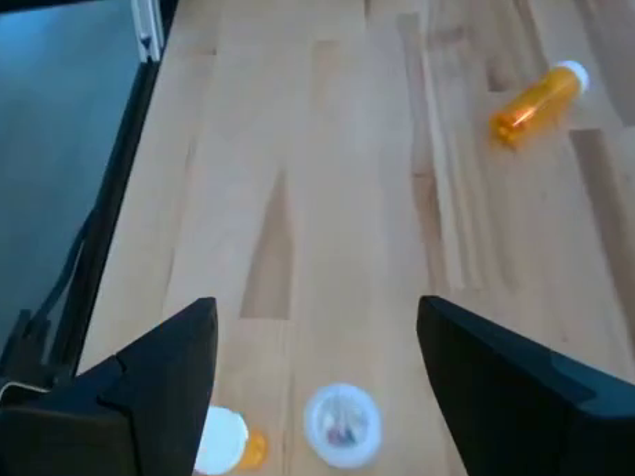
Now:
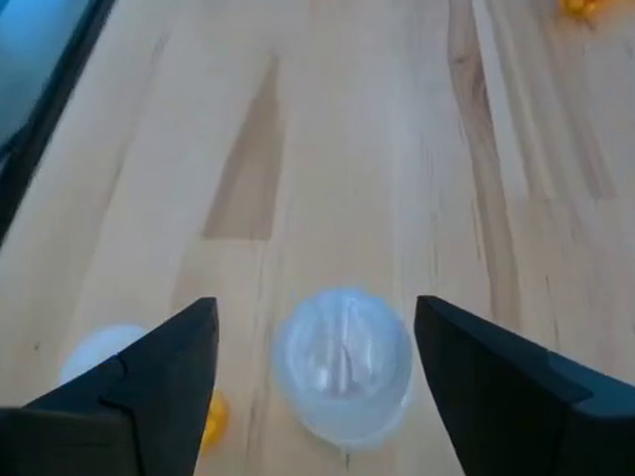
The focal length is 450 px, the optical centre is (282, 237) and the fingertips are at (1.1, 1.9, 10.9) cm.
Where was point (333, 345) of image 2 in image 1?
[339, 419]
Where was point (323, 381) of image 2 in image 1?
[334, 439]
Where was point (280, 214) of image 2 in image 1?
[294, 300]
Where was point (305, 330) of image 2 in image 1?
[323, 410]
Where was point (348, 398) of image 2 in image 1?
[349, 447]
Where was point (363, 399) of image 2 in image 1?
[358, 449]
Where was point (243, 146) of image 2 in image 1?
[264, 244]
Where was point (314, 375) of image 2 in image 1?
[329, 436]
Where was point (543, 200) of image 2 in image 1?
[474, 290]
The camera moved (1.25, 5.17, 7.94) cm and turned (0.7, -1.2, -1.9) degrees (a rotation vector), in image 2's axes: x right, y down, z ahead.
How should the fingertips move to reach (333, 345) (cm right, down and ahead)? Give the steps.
Match in image 1: (339, 419)
Lens distortion: small
With the camera's turn undone = (339, 419) rotated by (-0.7, 1.2, 1.9) degrees = (343, 428)
Disparity in y = 428 - 345 = 83 px
Pixels from centre = 428 - 237 = 191 px
Depth = (focal length · move down - pixels from centre · move ahead) / disparity = (450 · 5.17 - 191 · 7.94) / 83 = (2326.5 - 1516.54) / 83 = 809.96 / 83 = 9.8 cm
Right of the camera = (x - centre x) · depth / focal length = (333 - 282) · 9.8 / 450 = 1.1 cm
Down from the camera = (y - centre y) · depth / focal length = (345 - 237) · 9.8 / 450 = 2.4 cm
From the fingertips = (right, down, depth) - fingertips = (1.1, 2.4, 9.8) - (1.1, 1.9, 10.9) = (0.0, 0.5, -1.1) cm
Between the fingers? yes
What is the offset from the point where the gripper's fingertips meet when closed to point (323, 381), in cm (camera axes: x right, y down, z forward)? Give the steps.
Match in image 1: (334, 439)
Lens distortion: small
With the camera's turn undone = (334, 439) rotated by (-0.7, 1.2, 1.9) degrees = (337, 448)
Disparity in y = 448 - 381 = 67 px
Pixels from centre = 448 - 237 = 211 px
Depth = (focal length · move down - pixels from centre · move ahead) / disparity = (450 · 5.17 - 211 · 7.94) / 67 = (2326.5 - 1675.34) / 67 = 651.16 / 67 = 9.7 cm
Right of the camera = (x - centre x) · depth / focal length = (323 - 282) · 9.7 / 450 = 0.9 cm
Down from the camera = (y - centre y) · depth / focal length = (381 - 237) · 9.7 / 450 = 3.1 cm
From the fingertips = (right, down, depth) - fingertips = (0.9, 3.1, 9.7) - (1.1, 1.9, 10.9) = (-0.2, 1.2, -1.2) cm
Between the fingers? yes
